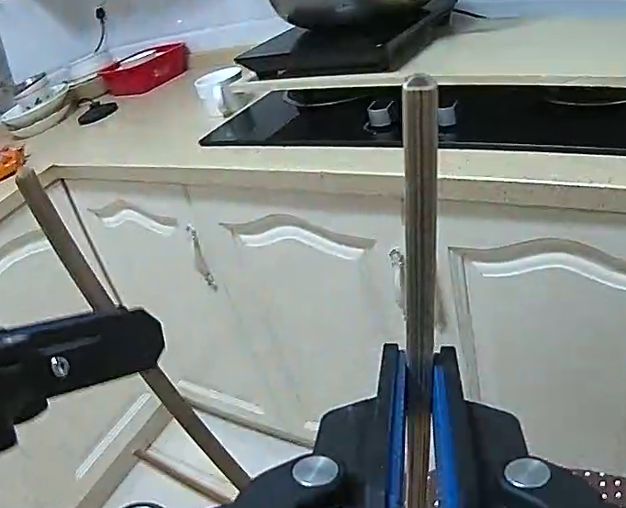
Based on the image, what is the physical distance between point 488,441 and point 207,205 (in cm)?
85.3

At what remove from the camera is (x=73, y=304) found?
1182mm

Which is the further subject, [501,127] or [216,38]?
[216,38]

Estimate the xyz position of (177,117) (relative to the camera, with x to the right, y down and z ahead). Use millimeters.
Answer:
(-280, -270, 1104)

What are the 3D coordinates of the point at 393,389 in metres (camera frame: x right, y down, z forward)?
(0.014, 0.025, 0.101)

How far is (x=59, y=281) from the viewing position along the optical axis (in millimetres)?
1146

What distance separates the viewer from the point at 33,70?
153.7cm

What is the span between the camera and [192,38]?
1470 millimetres

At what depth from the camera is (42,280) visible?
110.9 centimetres

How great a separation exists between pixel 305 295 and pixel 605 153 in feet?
1.690

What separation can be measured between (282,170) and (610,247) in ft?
1.431

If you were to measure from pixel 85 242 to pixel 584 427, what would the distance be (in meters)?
1.050

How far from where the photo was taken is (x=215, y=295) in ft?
3.471

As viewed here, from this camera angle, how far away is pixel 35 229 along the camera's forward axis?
1.084m

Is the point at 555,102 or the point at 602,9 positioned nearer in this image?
the point at 555,102

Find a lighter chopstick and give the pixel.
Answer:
(418, 228)

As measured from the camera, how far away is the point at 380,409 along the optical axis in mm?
94

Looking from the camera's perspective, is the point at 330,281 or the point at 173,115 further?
the point at 173,115

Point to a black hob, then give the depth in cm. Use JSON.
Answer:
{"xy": [463, 124], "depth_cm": 72.7}
